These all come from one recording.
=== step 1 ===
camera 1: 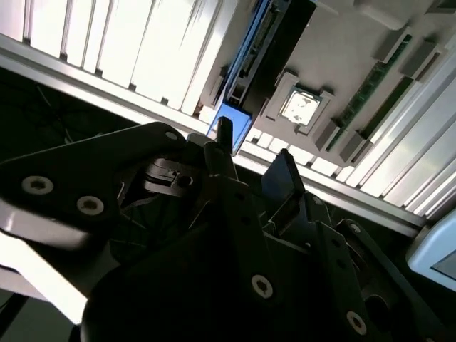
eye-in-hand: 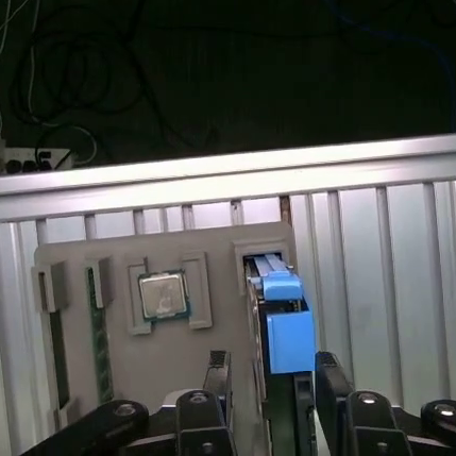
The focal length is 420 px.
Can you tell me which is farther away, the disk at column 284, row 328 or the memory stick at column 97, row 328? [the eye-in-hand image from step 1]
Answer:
The memory stick lies farther out.
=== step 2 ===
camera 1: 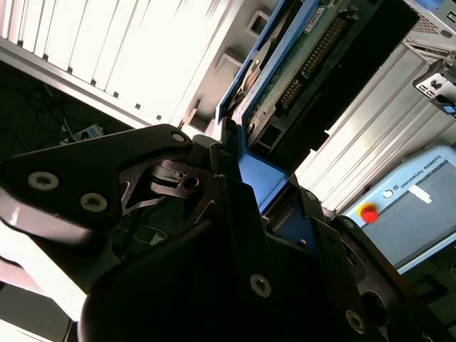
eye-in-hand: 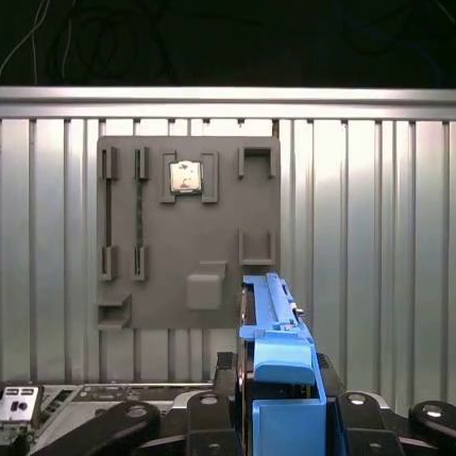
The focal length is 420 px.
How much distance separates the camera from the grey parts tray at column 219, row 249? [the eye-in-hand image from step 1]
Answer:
Roughly 13 inches from the viewpoint.
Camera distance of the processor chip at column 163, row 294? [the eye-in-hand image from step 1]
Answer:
I'd estimate 13 inches.
